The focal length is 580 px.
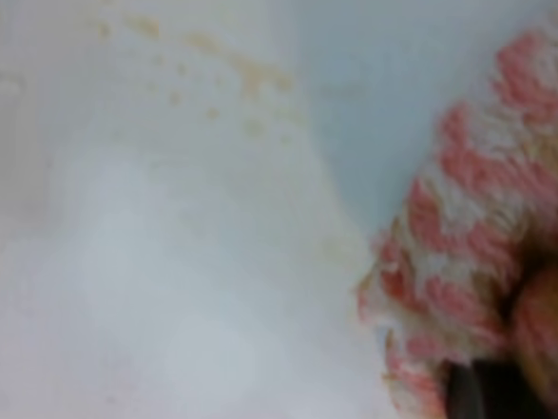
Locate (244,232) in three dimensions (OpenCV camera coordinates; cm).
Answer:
(-0.8, 0.6, 14.0)

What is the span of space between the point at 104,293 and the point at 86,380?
0.031 m

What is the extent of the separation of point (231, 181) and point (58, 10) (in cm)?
6.0

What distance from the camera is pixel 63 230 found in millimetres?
160

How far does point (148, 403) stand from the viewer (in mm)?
164

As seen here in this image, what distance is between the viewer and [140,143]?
0.145 m

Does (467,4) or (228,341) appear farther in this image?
(228,341)

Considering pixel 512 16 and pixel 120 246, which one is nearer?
pixel 512 16

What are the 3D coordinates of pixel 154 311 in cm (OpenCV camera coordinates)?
(-3.4, 2.8, 15.5)

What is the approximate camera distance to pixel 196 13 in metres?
0.132

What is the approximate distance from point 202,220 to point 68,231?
4.2 centimetres

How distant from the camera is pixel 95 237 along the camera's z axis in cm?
15.7

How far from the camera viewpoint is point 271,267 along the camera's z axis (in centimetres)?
13.9

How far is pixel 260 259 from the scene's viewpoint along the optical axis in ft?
0.459

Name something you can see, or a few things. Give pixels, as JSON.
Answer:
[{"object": "rag", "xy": [471, 233]}]

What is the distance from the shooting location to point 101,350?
0.544 feet
